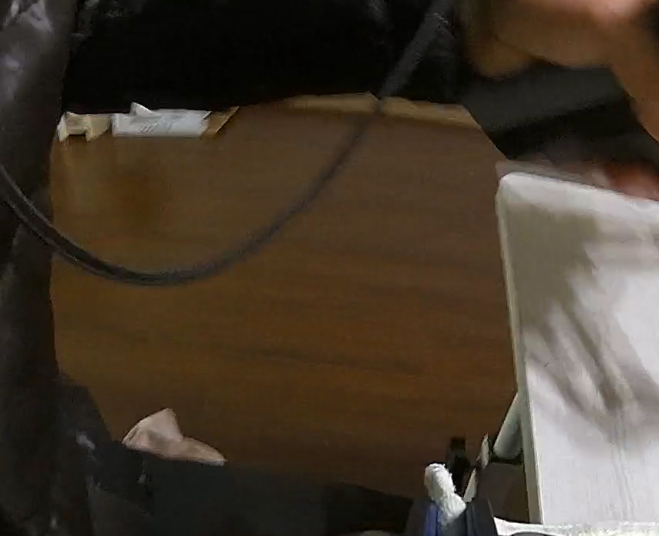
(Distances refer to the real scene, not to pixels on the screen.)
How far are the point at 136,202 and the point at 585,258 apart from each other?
1494 mm

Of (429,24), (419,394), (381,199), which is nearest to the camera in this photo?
(429,24)

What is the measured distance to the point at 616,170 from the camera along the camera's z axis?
219 millimetres

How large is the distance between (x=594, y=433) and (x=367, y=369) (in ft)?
3.010

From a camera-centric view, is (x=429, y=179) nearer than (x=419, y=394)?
No

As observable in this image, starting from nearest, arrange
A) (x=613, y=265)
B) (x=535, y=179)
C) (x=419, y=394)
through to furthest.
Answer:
(x=613, y=265)
(x=535, y=179)
(x=419, y=394)

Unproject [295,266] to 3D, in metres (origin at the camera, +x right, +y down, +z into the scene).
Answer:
(-0.080, -0.005, 1.353)

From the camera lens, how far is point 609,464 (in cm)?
18.2

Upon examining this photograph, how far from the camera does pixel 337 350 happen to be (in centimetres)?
113.8

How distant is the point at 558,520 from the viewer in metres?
0.165

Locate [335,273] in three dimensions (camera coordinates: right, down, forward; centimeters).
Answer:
(1.4, 1.2, 133.9)

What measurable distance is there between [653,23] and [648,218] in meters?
0.187

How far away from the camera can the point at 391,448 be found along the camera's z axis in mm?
949

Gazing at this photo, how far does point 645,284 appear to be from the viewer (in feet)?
0.885

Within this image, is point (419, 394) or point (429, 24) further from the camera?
point (419, 394)

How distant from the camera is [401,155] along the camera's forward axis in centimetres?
183.7

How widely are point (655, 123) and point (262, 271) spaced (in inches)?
46.68

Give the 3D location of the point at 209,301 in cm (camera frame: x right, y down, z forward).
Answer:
(-26.6, 6.6, 125.1)

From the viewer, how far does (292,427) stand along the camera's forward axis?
0.983 m

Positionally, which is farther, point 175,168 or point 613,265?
point 175,168

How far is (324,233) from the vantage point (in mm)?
1465

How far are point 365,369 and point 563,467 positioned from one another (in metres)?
0.928

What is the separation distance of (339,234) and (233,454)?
26.95 inches
